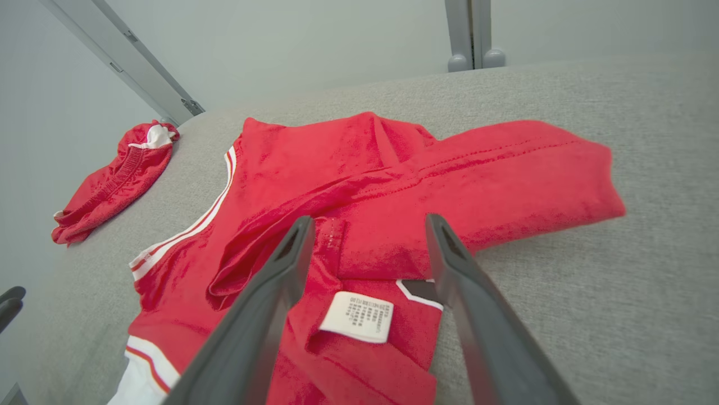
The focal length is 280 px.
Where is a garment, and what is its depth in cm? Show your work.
Position in the image: (121, 181)
Opposite edges: (64, 243), (169, 124)
Size in the image = sqrt((169 - 64)^2 + (243 - 124)^2) = 159 px
Physical size: about 23.6 cm
Distance from the camera = focal length * physical size / size in the image = 280 * 23.6 / 159 = 41.6 cm
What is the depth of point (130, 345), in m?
0.222
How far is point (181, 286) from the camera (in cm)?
23.5
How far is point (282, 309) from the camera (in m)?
0.078
